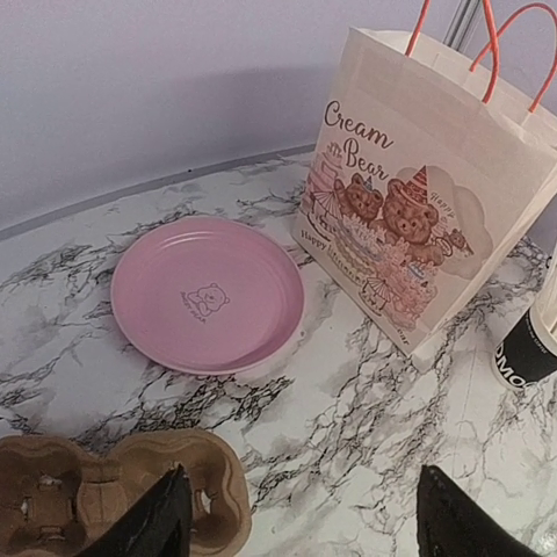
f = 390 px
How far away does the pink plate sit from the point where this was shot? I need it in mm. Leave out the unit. 403
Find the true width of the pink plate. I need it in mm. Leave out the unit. 196
